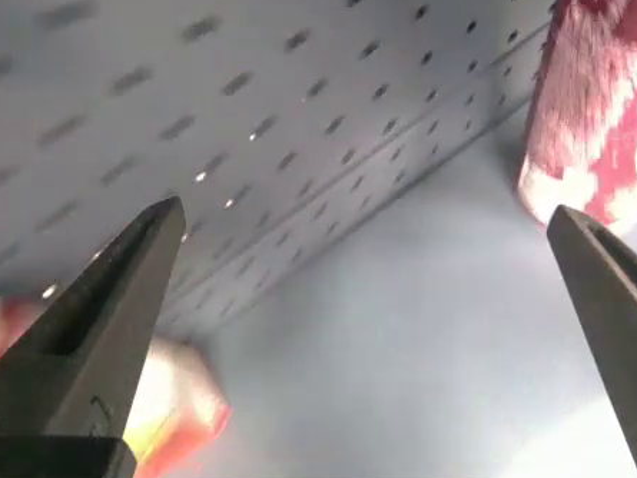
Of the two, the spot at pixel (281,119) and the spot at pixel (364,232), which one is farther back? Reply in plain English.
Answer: That's the spot at pixel (364,232).
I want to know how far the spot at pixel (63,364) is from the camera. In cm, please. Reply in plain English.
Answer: It's 7.8 cm away.
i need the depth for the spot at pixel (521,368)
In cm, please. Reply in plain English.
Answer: Depth: 23.4 cm.
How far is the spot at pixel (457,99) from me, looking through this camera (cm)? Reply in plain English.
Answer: The camera is 24.2 cm from the spot at pixel (457,99).
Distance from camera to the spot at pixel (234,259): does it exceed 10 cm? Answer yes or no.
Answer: Yes
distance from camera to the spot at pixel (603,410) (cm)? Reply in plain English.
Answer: 21.8 cm or so.
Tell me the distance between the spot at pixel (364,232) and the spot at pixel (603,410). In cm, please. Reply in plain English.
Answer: approx 15.3 cm
